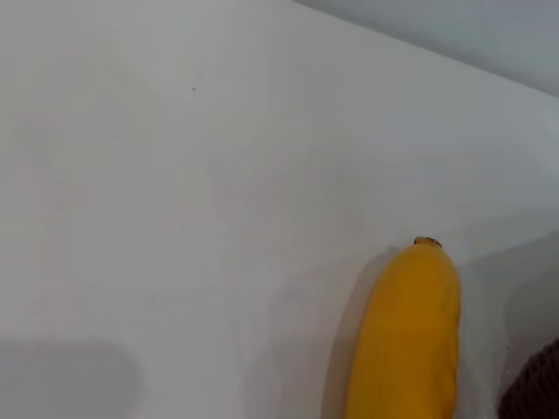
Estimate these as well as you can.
From the lens, the fruit seen at x=410, y=332 is about 217 millimeters away.
The additional distance from the camera to pixel x=181, y=257, beyond pixel x=78, y=396, is 47 millimeters.
Between pixel x=376, y=390 and pixel x=258, y=13, the object deeper in the scene is pixel x=258, y=13.
